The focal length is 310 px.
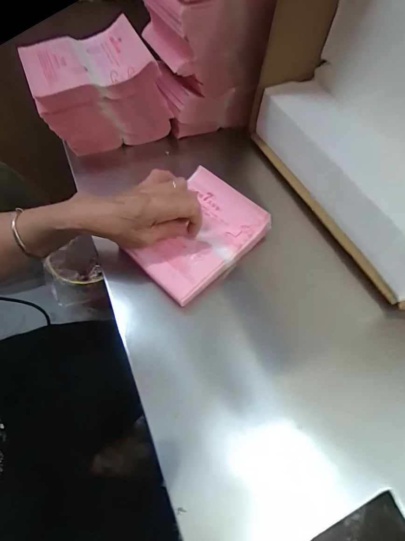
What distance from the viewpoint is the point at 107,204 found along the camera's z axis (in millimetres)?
322

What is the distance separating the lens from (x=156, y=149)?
0.510 metres

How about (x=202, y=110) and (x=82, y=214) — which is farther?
(x=202, y=110)

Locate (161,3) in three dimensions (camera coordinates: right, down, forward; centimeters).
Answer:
(-5.1, -33.0, 38.6)

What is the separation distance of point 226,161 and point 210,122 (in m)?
0.071

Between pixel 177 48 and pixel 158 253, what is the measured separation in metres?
0.300

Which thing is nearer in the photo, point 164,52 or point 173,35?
point 173,35

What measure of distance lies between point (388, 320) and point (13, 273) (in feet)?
3.740

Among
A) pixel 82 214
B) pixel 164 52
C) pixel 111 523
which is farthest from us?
pixel 164 52

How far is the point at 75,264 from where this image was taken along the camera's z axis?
942 mm

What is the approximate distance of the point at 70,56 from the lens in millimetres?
404

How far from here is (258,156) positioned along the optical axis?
495 mm

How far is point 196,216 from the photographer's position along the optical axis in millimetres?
349

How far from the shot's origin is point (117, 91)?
40.9 cm

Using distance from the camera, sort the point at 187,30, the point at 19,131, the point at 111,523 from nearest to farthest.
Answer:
the point at 187,30, the point at 111,523, the point at 19,131

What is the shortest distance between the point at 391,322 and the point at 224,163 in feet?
1.201

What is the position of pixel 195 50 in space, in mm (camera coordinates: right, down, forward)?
(-10, -302, 427)

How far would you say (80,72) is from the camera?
1.277 feet

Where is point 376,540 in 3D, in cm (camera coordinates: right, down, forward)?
(20.4, 31.7, 36.6)

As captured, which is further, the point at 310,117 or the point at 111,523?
the point at 310,117

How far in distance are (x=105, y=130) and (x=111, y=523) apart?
550 mm

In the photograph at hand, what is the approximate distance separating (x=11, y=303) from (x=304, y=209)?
3.243 ft

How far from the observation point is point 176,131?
0.510m
